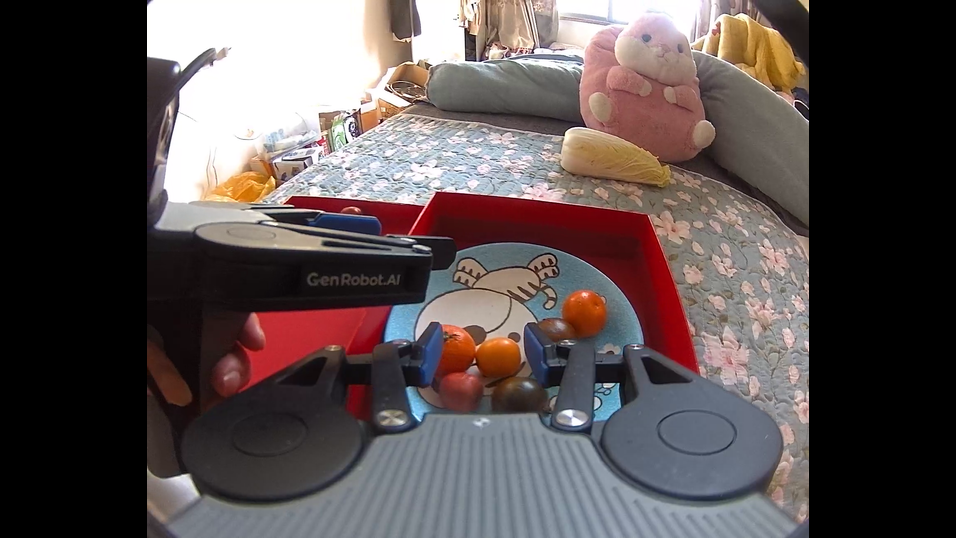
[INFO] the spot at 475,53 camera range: 190.1cm
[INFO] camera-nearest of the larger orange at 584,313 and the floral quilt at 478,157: the larger orange
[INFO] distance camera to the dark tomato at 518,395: 18.2cm
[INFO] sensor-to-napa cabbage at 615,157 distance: 45.3cm
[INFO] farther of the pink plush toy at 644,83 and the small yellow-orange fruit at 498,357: the pink plush toy
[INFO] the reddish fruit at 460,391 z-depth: 18.9cm
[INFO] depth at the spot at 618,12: 159.0cm
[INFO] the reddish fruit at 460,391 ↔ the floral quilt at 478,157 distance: 44.5cm
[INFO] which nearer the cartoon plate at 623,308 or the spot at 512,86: the cartoon plate at 623,308
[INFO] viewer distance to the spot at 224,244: 6.2cm
